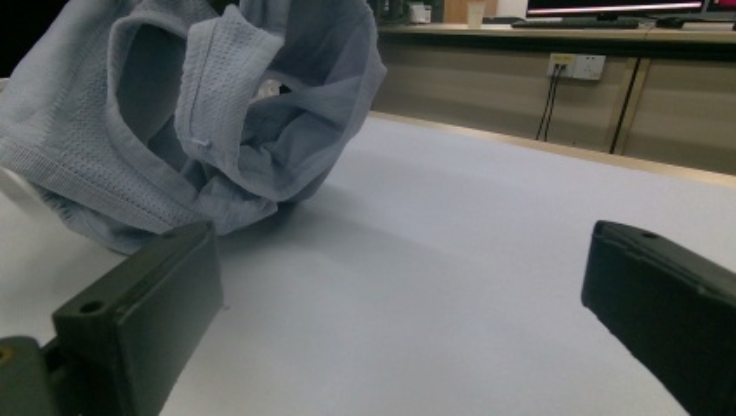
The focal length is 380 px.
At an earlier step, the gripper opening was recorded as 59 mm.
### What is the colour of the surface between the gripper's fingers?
The surface between the gripper's fingers is white.

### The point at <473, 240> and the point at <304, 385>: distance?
158 mm

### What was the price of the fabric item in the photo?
The photo does not show its price.

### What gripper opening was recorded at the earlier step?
The gripper opening recorded at the earlier step was 59 mm.

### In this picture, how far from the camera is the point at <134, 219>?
206 mm

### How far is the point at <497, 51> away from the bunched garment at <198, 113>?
1484 mm

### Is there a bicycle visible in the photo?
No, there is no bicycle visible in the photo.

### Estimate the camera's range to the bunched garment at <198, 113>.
182 mm

